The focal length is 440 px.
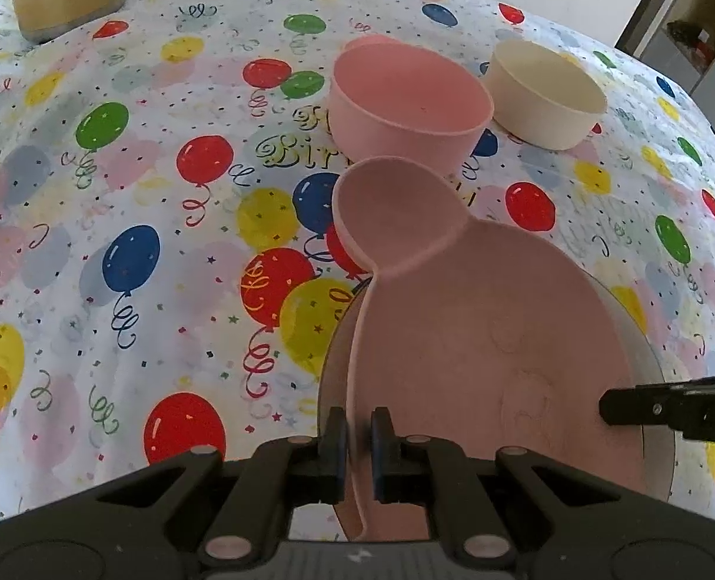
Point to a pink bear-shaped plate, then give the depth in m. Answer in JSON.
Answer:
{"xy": [481, 332], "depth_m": 0.212}

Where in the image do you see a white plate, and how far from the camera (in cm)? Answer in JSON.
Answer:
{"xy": [659, 465], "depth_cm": 17.6}

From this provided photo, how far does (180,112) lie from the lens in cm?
30.3

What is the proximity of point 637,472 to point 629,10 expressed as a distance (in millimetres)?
1499

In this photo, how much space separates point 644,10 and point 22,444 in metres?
3.623

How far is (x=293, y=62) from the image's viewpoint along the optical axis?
1.168 feet

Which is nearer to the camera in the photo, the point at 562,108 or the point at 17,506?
the point at 17,506

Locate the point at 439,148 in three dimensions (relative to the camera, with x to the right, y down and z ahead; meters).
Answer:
(0.050, -0.088, 0.259)

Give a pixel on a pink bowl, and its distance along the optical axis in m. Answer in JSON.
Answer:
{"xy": [411, 97], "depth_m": 0.312}

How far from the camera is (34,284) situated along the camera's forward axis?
216mm

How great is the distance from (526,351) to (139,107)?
329mm

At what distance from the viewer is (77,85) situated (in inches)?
11.88

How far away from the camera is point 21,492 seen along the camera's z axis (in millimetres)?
159

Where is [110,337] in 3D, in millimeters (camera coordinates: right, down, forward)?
(-133, 24, 210)

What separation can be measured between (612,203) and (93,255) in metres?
0.404

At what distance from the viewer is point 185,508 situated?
0.223 feet

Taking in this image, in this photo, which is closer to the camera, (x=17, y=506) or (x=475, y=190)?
(x=17, y=506)

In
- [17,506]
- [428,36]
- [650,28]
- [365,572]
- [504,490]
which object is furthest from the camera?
[650,28]

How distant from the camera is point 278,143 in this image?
299 millimetres

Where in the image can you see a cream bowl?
(546,97)

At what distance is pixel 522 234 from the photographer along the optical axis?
21.9 cm
